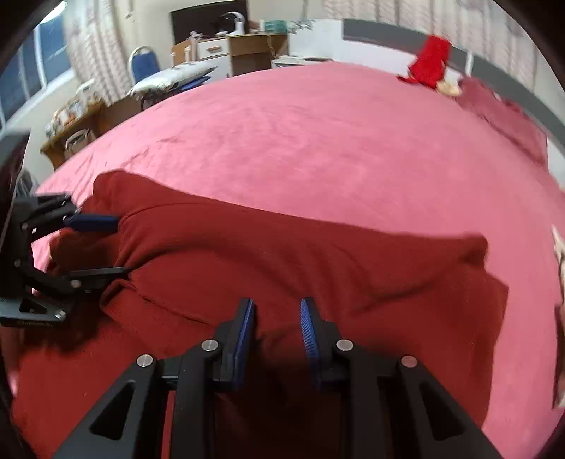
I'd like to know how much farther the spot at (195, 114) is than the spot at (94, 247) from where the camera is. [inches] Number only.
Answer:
7.7
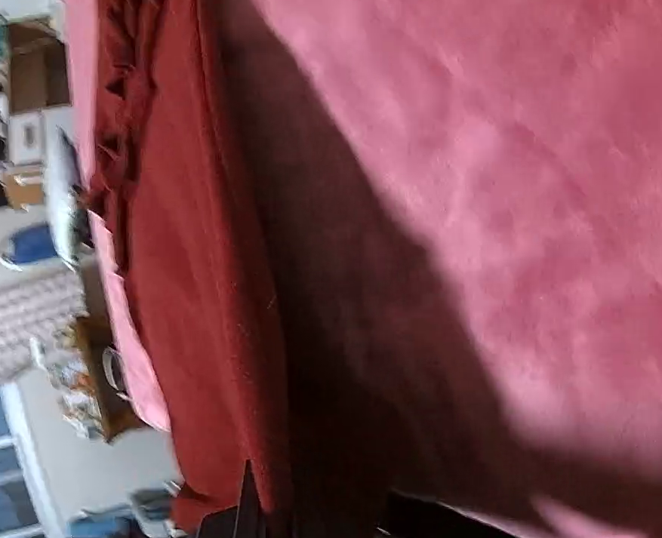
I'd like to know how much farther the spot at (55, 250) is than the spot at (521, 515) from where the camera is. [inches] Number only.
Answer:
57.8
